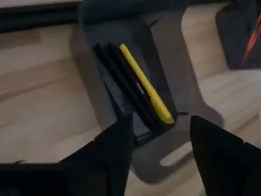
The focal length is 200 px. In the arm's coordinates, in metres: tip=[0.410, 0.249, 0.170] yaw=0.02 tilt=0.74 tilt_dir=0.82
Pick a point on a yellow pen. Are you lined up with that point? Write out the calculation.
Yellow pen: at (146, 82)
Going straight down, the gripper lands at: (80, 124)
Gap right in the picture ~ 0.084 m
Gap up in the picture ~ 0.059 m
Picture right, in the arm's axes = (cos(yaw), sin(yaw)) = (cos(0.02), sin(0.02)) = (1.000, 0.020)
Picture up, in the arm's axes = (-sin(yaw), cos(yaw)) = (-0.020, 1.000)
Move = gap right * picture right + gap up * picture up = 0.084 * (1.000, 0.020) + 0.059 * (-0.020, 1.000) = (0.083, 0.061) m
New position = tip + move = (0.410, 0.249) + (0.083, 0.061) = (0.493, 0.310) m
Distance to move = sqrt(0.083**2 + 0.061**2) = 0.103 m
Lined up (within 0.02 m)? 0.103 >= 0.02, so no
